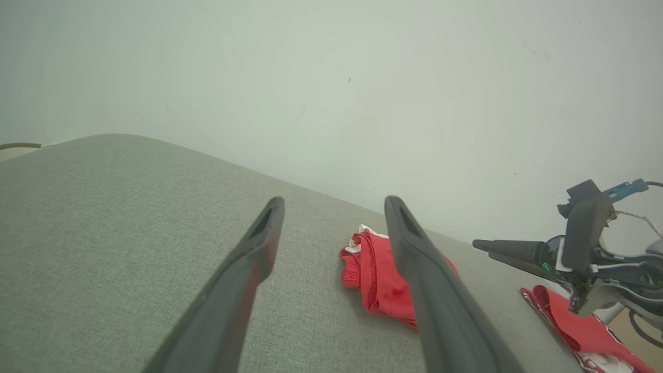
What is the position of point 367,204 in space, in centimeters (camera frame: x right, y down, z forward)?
(10.8, 2.2, 76.0)

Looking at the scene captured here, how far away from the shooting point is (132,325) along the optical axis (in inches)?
7.40

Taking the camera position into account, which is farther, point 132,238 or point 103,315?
point 132,238

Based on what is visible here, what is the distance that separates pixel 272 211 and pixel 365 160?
630 millimetres

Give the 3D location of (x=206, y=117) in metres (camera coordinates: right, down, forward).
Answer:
(-0.316, -0.202, 0.633)

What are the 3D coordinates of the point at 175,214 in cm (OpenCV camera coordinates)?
(-18.8, 2.1, 29.9)

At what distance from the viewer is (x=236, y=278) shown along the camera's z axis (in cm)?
6.7

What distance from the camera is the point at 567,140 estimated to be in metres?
0.718

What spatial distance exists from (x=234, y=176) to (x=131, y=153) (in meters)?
0.161

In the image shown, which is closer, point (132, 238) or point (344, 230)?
point (132, 238)

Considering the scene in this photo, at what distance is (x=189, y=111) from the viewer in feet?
2.050

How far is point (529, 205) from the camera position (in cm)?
79.6

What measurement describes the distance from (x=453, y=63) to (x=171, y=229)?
69.6 centimetres

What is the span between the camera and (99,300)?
0.192m

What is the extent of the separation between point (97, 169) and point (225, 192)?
0.165 meters

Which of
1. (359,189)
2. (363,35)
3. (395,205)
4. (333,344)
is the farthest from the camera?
(359,189)

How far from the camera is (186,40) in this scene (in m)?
0.562

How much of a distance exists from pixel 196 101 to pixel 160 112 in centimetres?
9.8

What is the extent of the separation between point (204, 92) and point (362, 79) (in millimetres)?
389

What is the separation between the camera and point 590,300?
0.229 metres

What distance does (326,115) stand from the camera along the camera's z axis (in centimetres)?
65.1

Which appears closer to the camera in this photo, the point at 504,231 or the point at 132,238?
the point at 132,238

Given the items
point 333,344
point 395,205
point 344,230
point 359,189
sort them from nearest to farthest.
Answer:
point 395,205
point 333,344
point 344,230
point 359,189
